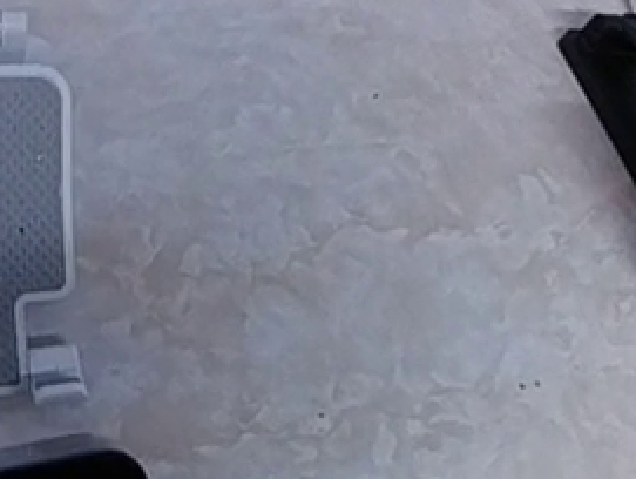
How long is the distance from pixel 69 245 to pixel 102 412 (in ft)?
0.17

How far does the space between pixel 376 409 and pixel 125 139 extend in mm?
134

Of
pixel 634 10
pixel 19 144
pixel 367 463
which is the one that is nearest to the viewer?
pixel 19 144

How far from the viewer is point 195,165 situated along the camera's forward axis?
30.7cm

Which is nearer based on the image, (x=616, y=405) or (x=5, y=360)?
(x=5, y=360)

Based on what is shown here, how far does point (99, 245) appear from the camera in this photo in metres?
0.28

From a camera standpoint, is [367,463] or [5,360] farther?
[367,463]

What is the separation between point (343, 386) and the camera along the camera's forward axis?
27.8 centimetres

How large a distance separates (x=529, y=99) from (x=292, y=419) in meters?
0.20

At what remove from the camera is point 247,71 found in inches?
13.37

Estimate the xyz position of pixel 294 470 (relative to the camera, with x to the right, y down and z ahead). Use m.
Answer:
(-0.008, 0.073, 0.257)

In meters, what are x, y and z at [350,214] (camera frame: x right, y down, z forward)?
(0.012, -0.009, 0.317)

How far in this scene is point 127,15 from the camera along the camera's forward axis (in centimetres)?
33.7

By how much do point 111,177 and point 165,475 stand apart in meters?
0.11

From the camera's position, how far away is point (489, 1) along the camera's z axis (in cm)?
41.8

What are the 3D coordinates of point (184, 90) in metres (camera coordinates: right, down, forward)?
(-0.053, -0.059, 0.325)

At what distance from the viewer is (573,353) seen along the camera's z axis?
31.5 cm

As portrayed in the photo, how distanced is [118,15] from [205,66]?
4.5 cm

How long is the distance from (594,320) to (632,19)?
174 mm

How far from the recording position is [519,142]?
0.37 meters

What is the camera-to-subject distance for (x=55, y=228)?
234 mm

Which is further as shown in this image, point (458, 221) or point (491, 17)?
point (491, 17)

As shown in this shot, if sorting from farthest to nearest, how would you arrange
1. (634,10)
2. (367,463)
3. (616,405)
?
(634,10), (616,405), (367,463)
